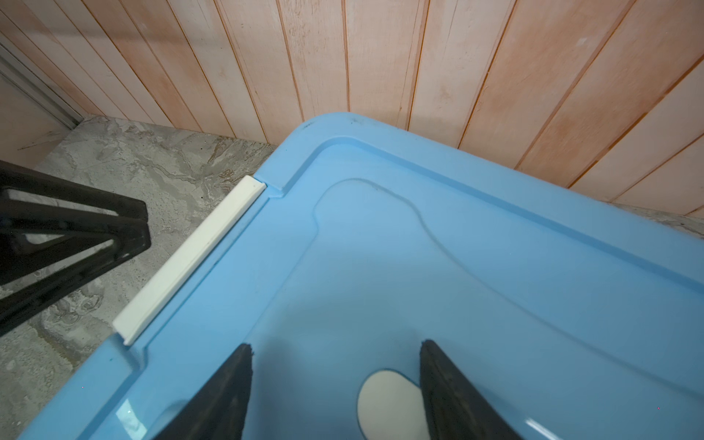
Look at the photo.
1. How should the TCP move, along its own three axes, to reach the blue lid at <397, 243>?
0.031 metres right / 0.023 metres up / 0.038 metres forward
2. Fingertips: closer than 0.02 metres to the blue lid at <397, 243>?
no
